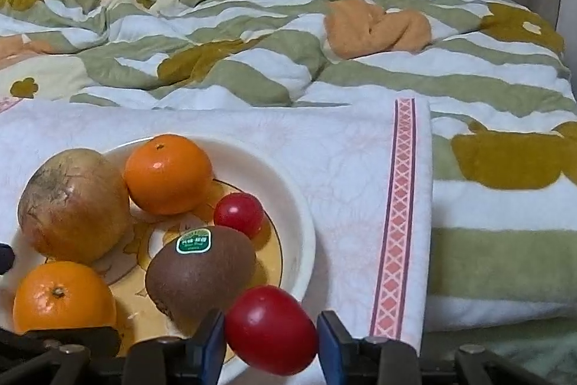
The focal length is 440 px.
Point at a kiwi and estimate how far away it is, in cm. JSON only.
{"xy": [199, 272], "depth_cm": 22.2}
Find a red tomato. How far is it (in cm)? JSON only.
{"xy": [268, 328], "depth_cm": 13.6}
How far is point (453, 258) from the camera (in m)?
0.42
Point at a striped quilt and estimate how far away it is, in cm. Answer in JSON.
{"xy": [537, 229], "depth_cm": 39.5}
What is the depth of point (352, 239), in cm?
28.1
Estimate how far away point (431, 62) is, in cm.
75.0
